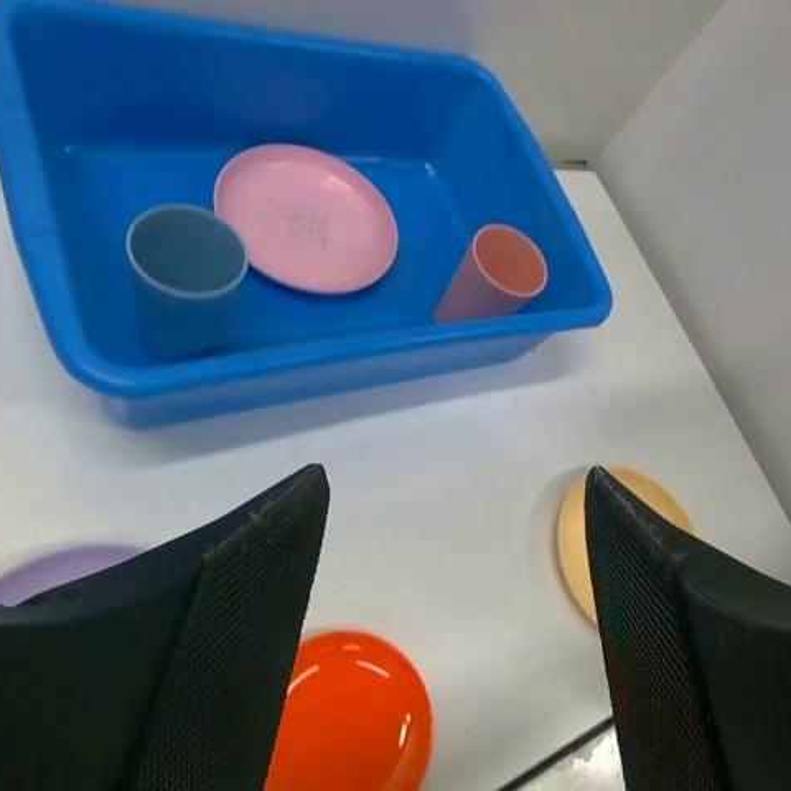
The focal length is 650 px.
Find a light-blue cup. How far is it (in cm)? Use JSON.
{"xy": [187, 254], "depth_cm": 53.9}
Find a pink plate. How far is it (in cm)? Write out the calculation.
Pixel: (315, 223)
Endpoints: (219, 175), (391, 261)
Size in pixels = √((391 − 219)² + (261 − 175)²) = 192 px
Physical size ≈ 19.9 cm
Distance from the camera = focal length × physical size / size in pixels = 650 × 19.9 / 192 = 67.4 cm
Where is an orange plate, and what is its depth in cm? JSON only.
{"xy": [358, 720], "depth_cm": 51.6}
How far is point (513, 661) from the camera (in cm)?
60.8
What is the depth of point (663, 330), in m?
0.945
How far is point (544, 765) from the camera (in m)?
0.576
